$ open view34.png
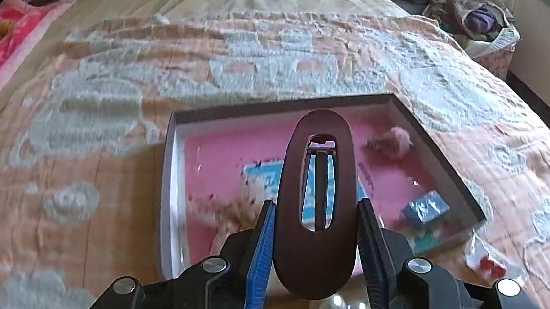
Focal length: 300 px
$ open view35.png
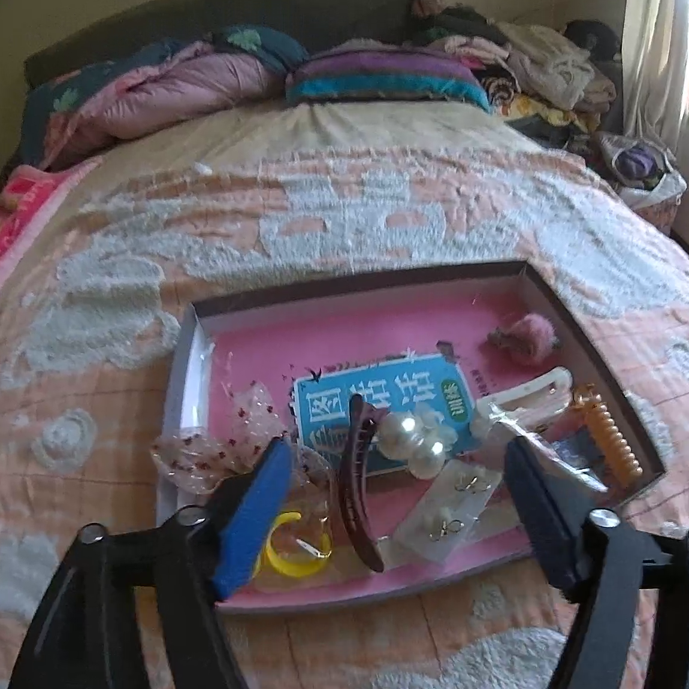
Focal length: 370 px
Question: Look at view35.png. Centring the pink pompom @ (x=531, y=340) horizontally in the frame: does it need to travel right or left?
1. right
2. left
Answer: 2

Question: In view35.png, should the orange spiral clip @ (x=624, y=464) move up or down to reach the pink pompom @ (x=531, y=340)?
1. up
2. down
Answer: 1

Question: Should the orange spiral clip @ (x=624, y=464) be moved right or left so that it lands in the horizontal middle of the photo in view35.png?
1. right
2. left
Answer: 2

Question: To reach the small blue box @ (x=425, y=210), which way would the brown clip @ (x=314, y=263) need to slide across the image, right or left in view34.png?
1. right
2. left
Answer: 1

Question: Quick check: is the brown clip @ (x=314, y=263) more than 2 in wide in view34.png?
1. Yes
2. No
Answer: 2

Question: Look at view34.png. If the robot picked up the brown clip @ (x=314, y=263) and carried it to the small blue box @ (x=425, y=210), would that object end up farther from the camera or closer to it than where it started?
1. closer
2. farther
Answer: 2

